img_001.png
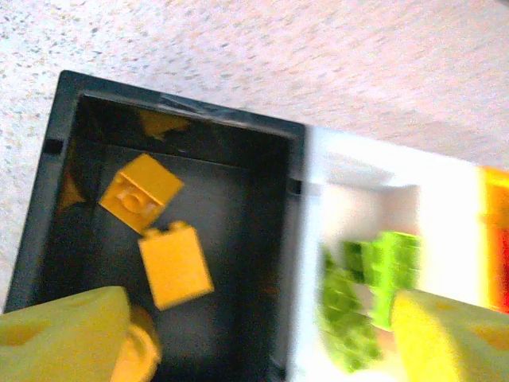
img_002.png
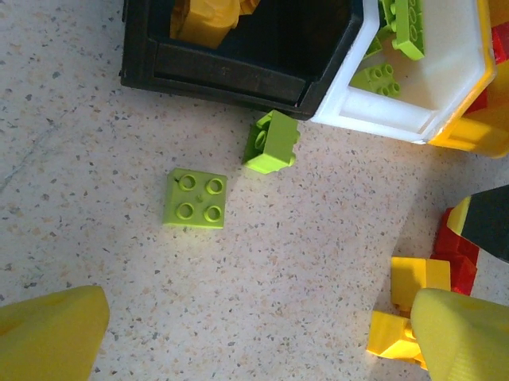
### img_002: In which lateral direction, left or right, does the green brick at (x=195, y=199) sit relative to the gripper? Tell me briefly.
Left, that's it.

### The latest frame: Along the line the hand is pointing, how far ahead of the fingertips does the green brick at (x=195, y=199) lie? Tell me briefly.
8.5 centimeters in the pointing direction.

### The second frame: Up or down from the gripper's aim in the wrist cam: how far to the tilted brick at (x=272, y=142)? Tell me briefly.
Just 1.3 centimeters up.

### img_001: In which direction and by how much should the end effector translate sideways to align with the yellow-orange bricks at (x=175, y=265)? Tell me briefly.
Close to 4.7 centimeters left.

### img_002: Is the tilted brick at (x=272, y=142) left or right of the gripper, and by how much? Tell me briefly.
For the tilted brick at (x=272, y=142): 0.8 centimeters right.

